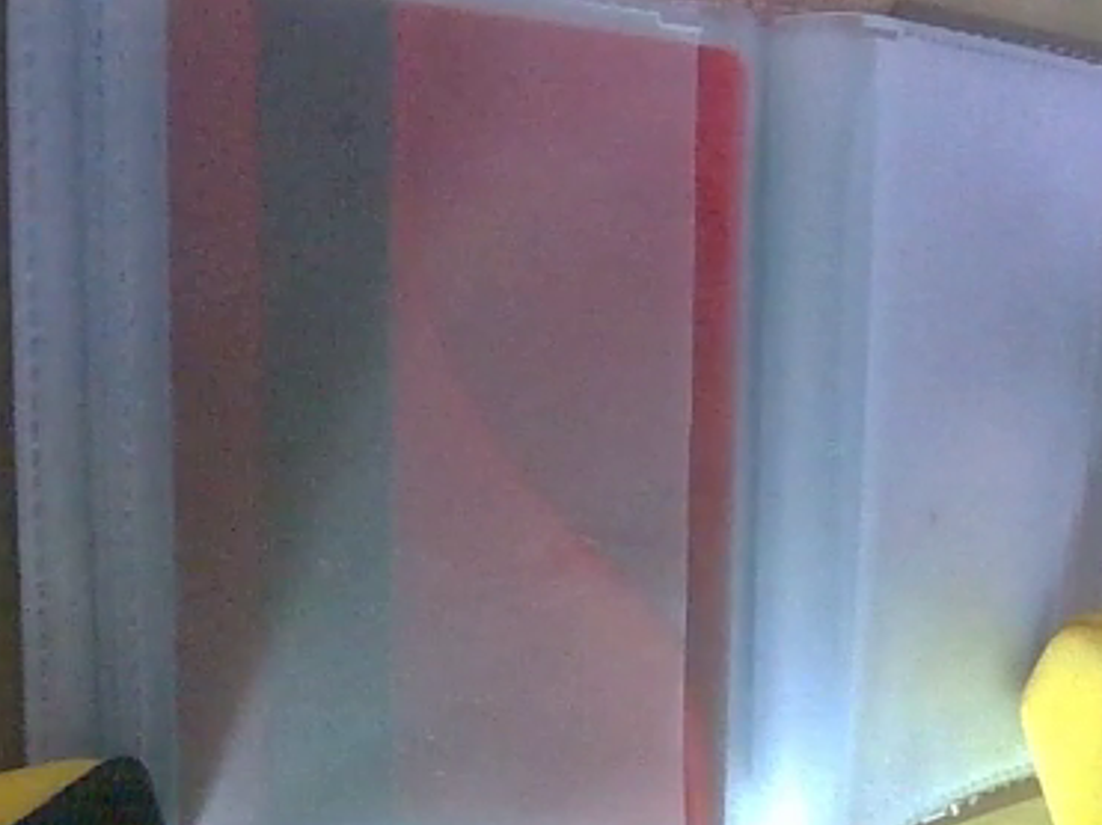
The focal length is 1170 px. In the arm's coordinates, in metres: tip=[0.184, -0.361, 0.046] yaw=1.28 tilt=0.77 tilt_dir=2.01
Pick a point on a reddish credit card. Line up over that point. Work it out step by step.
Reddish credit card: pixel (458, 224)
Spot straight below the gripper: (582, 685)
Gap right in the image ≈ -0.014 m
Gap up in the image ≈ 0.044 m
Image right, in the arm's axes = (cos(yaw), sin(yaw)) = (cos(1.28), sin(1.28)) = (0.287, 0.958)
Image up, in the arm's axes = (-sin(yaw), cos(yaw)) = (-0.958, 0.287)
Move = gap right × image right + gap up × image up = -0.014 × (0.287, 0.958) + 0.044 × (-0.958, 0.287) = (-0.046, -0.001) m
Goal = tip + move = (0.184, -0.361) + (-0.046, -0.001) = (0.138, -0.362) m
Distance to move = √((-0.046)² + (-0.001)²) = 0.046 m
Lined up already (within 0.02 m)? 0.046 ≥ 0.02, so no
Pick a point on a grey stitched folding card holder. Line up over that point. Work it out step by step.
Grey stitched folding card holder: pixel (31, 10)
Spot straight below the gripper: (582, 685)
Gap right in the image ≈ -0.047 m
Gap up in the image ≈ 0.057 m
Image right, in the arm's axes = (cos(yaw), sin(yaw)) = (cos(1.28), sin(1.28)) = (0.287, 0.958)
Image up, in the arm's axes = (-sin(yaw), cos(yaw)) = (-0.958, 0.287)
Move = gap right × image right + gap up × image up = -0.047 × (0.287, 0.958) + 0.057 × (-0.958, 0.287) = (-0.068, -0.029) m
Goal = tip + move = (0.184, -0.361) + (-0.068, -0.029) = (0.116, -0.390) m
Distance to move = √((-0.068)² + (-0.029)²) = 0.074 m
Lined up already (within 0.02 m)? 0.074 ≥ 0.02, so no
